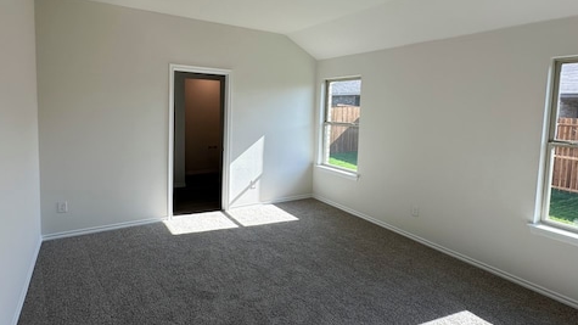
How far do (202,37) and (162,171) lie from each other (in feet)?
5.71

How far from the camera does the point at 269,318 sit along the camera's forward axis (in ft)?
9.38

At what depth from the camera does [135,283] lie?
10.9 ft

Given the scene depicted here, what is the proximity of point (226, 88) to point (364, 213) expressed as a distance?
2.48 metres

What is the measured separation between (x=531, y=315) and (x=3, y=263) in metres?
3.60

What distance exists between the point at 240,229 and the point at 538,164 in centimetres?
310

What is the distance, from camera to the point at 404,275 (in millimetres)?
3703

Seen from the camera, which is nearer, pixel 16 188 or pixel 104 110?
pixel 16 188

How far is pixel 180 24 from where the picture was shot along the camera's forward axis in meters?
4.94

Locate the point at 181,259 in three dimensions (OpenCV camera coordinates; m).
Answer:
(-1.03, 0.94, 3.87)

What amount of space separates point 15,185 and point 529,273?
4136mm

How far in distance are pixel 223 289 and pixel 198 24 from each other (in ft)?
10.9

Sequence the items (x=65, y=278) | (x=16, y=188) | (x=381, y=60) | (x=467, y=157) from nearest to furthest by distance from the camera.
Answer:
(x=16, y=188), (x=65, y=278), (x=467, y=157), (x=381, y=60)

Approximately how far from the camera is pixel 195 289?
10.7 feet

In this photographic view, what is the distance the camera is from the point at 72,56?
426 cm

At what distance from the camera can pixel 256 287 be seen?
3335 mm

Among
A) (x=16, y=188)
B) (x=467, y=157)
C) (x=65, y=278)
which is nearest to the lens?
(x=16, y=188)

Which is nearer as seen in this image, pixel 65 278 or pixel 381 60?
pixel 65 278

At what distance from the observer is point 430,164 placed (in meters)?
4.50

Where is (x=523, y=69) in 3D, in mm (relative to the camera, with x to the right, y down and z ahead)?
(1988, -780, 3550)

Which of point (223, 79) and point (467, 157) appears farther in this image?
point (223, 79)

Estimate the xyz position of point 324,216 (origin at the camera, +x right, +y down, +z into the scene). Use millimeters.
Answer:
(477, 730, 5542)

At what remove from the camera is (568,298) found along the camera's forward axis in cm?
327
